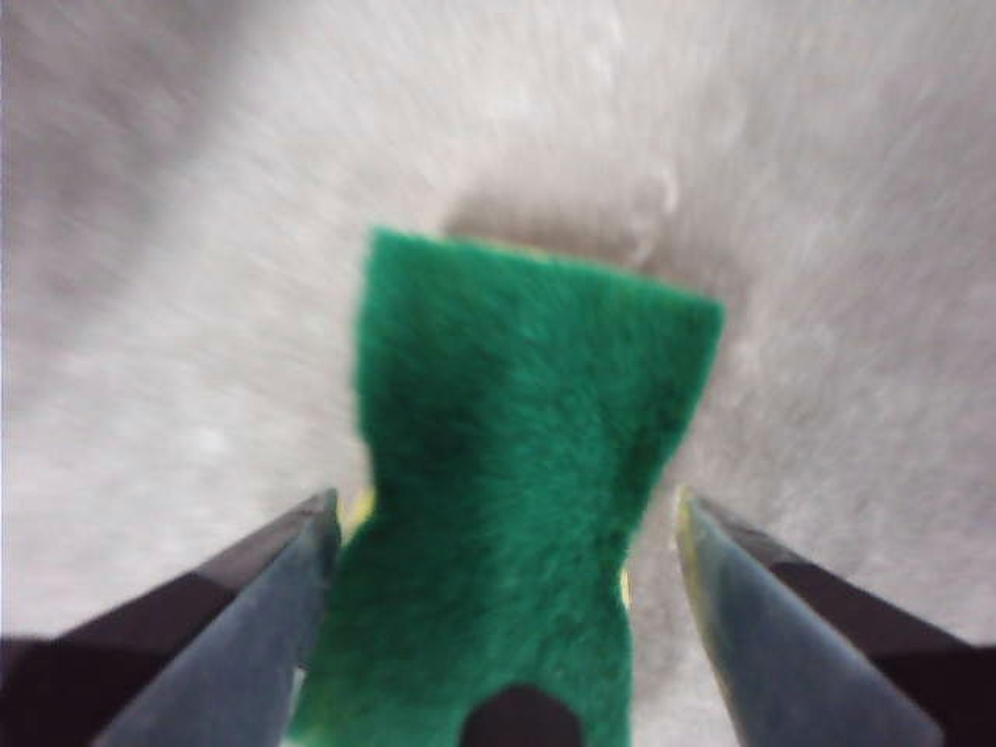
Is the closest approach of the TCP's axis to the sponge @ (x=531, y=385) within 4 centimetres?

Yep

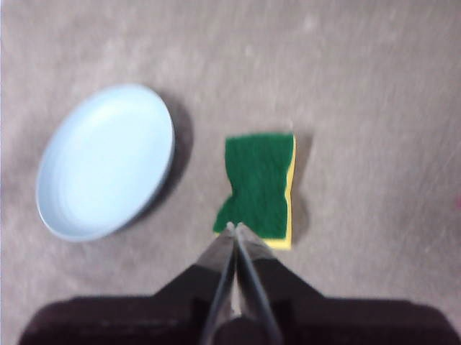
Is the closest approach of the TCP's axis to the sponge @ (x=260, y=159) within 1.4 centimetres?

Nope

